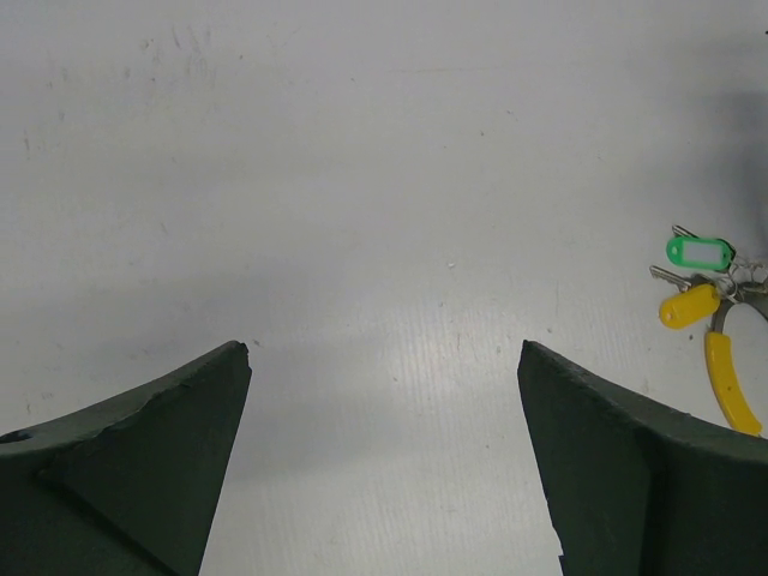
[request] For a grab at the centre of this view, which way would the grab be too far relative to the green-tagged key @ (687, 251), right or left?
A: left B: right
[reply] A
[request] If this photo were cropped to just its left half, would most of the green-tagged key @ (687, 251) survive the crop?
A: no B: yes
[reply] A
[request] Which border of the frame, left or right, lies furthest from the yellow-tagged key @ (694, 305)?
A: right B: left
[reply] B
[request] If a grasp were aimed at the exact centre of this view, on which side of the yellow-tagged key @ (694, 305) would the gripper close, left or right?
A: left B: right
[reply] A
